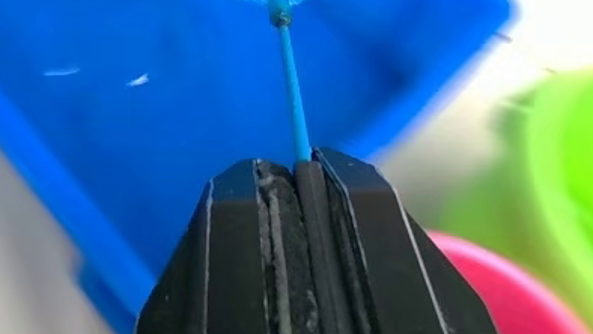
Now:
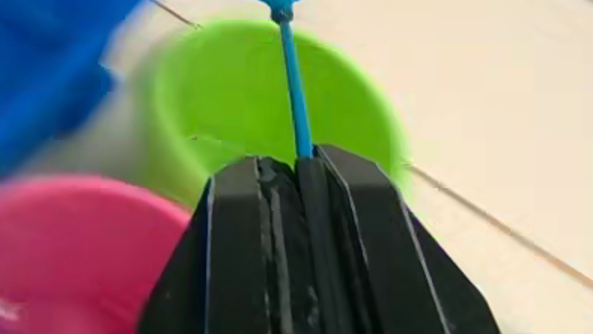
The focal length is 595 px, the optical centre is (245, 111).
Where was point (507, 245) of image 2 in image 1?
out of view
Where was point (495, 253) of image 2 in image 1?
out of view
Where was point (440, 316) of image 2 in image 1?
on the gripper
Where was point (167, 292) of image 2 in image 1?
on the gripper
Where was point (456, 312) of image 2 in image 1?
on the gripper
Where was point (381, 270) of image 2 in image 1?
on the gripper
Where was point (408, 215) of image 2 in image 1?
on the gripper
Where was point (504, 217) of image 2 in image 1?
out of view
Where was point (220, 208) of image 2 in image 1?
on the gripper
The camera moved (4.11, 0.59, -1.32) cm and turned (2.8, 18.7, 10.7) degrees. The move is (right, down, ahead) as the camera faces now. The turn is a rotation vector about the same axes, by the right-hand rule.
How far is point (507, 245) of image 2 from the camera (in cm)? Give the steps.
Same point in image 1: out of view, so can't triangulate
Depth ≈ 37.8 cm
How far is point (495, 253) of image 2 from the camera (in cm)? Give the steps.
Same point in image 1: out of view, so can't triangulate
Depth ≈ 37.0 cm
